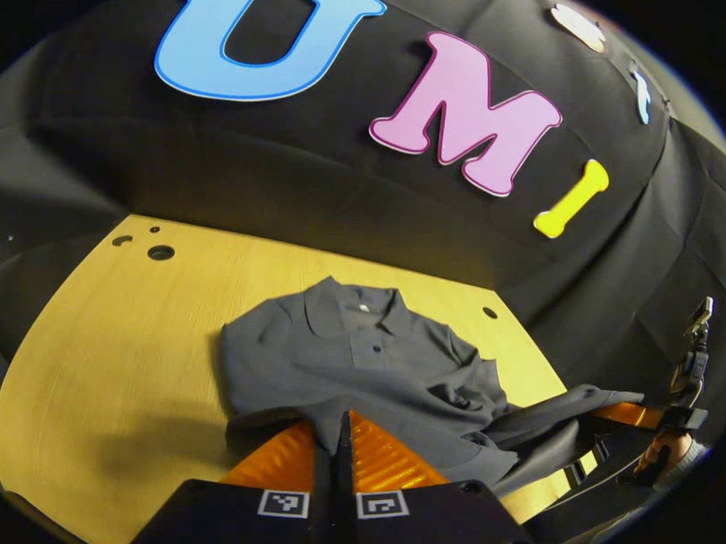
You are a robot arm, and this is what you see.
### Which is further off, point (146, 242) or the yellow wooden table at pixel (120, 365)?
point (146, 242)

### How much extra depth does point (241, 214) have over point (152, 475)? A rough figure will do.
400 mm

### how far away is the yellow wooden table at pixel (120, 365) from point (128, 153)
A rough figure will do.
429 mm

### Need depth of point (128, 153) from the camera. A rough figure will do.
361 mm

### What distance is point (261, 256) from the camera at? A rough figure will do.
579 mm

